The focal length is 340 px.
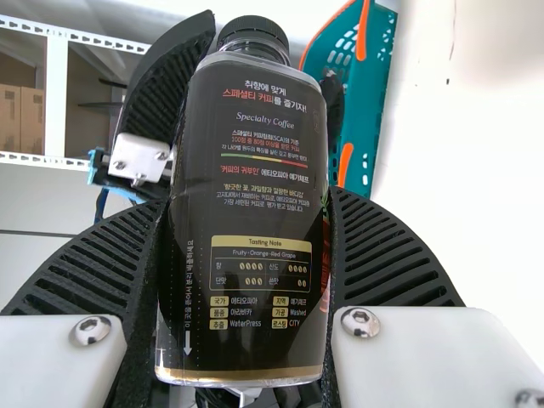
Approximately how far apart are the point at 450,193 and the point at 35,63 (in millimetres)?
1882

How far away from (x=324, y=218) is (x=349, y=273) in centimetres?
2.9

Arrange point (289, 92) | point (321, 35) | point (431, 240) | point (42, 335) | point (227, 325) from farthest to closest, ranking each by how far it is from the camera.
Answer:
point (321, 35) > point (431, 240) > point (289, 92) > point (227, 325) > point (42, 335)

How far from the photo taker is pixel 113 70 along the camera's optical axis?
55.45 inches

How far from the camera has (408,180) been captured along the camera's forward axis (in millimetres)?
463

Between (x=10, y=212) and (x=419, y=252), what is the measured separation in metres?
3.059

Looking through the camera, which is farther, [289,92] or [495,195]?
[495,195]

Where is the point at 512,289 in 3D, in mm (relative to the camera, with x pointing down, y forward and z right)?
(80, 309, 225)

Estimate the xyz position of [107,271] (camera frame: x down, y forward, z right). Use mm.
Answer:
(17, 84, -42)

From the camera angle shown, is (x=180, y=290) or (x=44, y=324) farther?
(x=180, y=290)

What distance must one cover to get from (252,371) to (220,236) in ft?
0.124

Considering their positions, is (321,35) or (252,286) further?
(321,35)

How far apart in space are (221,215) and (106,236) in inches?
1.30

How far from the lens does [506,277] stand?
315 millimetres

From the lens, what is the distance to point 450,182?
0.389 metres

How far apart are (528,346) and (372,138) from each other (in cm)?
33.9

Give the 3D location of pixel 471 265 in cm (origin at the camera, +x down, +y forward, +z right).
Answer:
(6.6, 35.5, 21.3)

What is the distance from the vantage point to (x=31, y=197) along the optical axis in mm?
2442

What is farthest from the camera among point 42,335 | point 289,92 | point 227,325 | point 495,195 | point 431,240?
point 431,240

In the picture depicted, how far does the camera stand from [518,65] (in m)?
0.318

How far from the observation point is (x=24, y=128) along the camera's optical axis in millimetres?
1004

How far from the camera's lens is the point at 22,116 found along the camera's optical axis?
99.9cm

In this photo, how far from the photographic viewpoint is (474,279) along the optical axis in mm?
349
